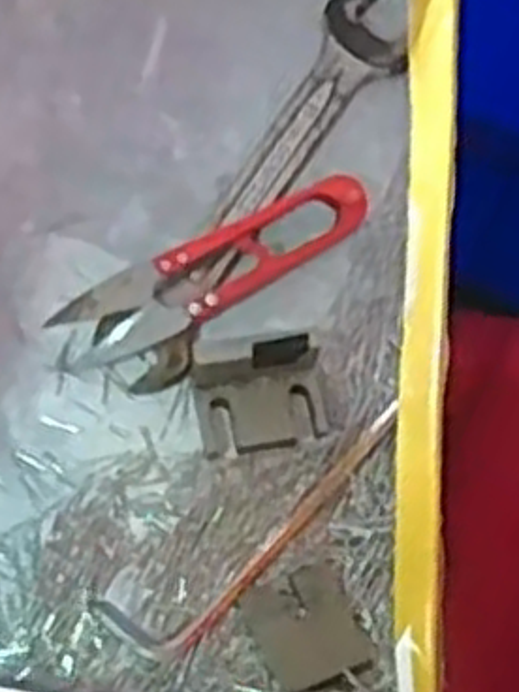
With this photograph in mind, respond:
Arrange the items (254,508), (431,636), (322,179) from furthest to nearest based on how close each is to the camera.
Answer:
(322,179), (254,508), (431,636)

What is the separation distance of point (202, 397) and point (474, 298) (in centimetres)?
87.2

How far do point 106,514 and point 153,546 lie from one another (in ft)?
0.061

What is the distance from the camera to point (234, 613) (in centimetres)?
38.6

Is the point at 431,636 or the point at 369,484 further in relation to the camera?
the point at 369,484

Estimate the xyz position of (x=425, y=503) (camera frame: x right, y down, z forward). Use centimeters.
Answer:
(5.1, 4.8, 37.6)

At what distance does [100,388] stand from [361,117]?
139 mm

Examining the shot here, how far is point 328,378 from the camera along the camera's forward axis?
41.9cm

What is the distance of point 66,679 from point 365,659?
0.094 metres

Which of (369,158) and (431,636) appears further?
(369,158)

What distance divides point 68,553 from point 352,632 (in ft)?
0.310

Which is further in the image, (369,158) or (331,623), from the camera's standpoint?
(369,158)

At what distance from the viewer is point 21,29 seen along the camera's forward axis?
0.465m

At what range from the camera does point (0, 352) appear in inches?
16.45

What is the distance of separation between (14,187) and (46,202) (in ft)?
0.043

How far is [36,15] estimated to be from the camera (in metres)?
0.466

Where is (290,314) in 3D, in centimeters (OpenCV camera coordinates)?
(1.1, -1.0, 43.2)

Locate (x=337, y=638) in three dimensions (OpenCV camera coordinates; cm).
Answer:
(2.5, 9.2, 38.3)

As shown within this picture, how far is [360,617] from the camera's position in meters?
0.386

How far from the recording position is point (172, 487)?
1.325ft

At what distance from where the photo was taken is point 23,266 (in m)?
0.431

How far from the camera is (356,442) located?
1.347ft

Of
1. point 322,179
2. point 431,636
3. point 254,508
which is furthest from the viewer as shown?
point 322,179
